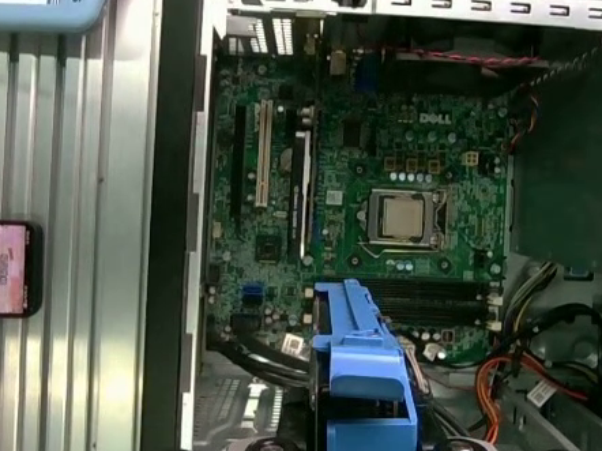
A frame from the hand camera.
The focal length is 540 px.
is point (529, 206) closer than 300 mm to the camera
no
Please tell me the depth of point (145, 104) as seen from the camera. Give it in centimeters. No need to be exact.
Close to 46 cm.
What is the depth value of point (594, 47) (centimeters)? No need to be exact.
Depth: 32 cm.
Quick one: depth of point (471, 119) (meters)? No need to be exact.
Estimated at 0.44 m.
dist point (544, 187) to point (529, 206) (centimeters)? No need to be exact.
I'd say 3 cm.
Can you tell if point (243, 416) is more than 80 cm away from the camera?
no
